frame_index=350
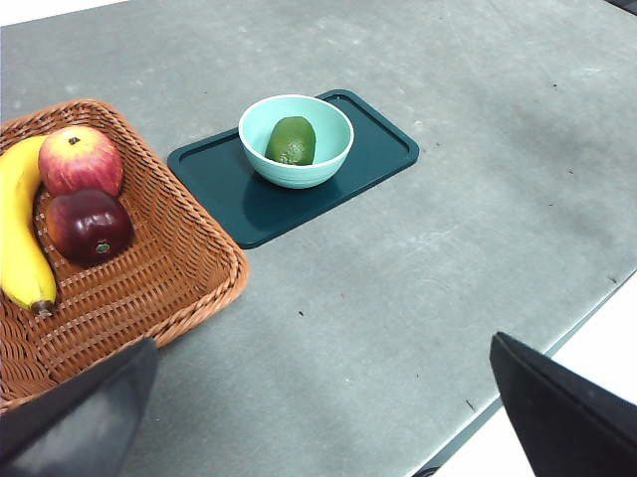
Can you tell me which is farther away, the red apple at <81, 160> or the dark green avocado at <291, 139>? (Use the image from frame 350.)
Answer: The farther one is the dark green avocado.
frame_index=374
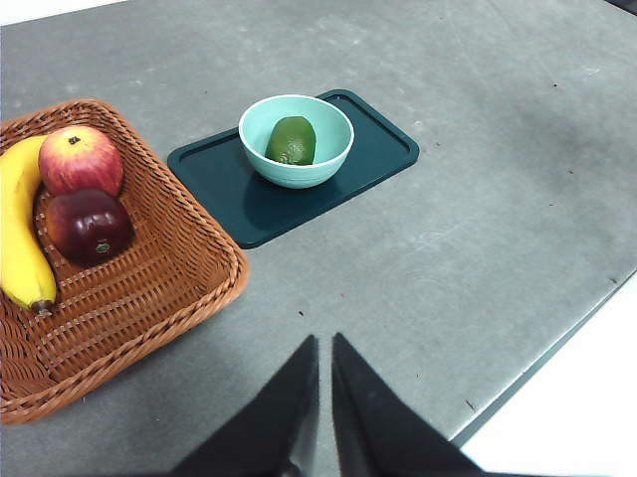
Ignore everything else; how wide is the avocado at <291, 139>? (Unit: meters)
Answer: Approximately 0.050 m.
